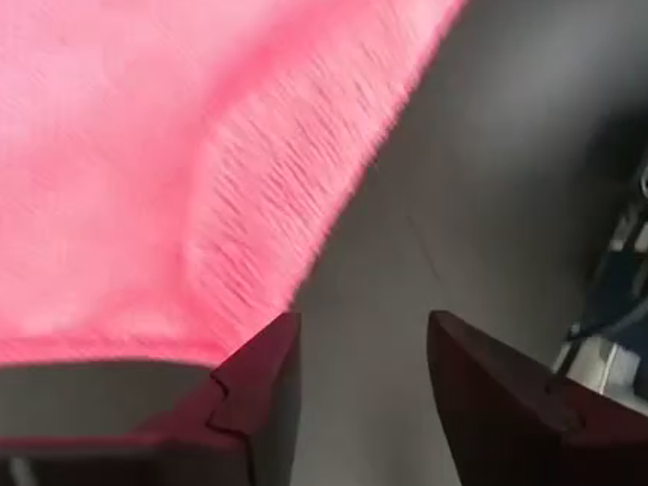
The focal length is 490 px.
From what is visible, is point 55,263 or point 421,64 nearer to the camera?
point 55,263

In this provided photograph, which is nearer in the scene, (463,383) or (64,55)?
(463,383)

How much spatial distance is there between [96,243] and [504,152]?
13.9 cm

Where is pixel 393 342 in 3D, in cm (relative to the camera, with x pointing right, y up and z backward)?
(2.6, -3.7, -18.0)

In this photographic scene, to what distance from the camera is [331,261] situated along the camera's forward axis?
15.6 cm

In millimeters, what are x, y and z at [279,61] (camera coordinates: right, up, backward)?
(-12, 48, -130)

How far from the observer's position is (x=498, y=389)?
2.83 inches

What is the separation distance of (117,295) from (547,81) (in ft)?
0.529

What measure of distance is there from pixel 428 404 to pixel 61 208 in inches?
6.06

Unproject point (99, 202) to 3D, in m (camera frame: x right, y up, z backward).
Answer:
(-0.055, 0.010, -0.119)

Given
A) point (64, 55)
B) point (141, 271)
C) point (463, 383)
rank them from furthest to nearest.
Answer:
point (141, 271) > point (64, 55) > point (463, 383)

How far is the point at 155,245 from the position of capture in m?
0.128

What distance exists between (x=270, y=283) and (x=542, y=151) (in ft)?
0.385

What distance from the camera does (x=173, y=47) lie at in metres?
0.117

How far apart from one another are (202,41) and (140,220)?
4.7 cm

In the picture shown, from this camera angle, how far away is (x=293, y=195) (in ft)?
0.466

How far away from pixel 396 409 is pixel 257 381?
5.29 inches

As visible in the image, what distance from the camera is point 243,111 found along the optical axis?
129mm

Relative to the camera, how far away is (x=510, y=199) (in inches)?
7.33

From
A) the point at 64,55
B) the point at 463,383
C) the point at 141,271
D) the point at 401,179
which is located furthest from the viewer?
the point at 401,179

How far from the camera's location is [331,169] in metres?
0.145

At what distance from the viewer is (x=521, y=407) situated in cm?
6.5

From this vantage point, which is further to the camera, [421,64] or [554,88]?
[554,88]
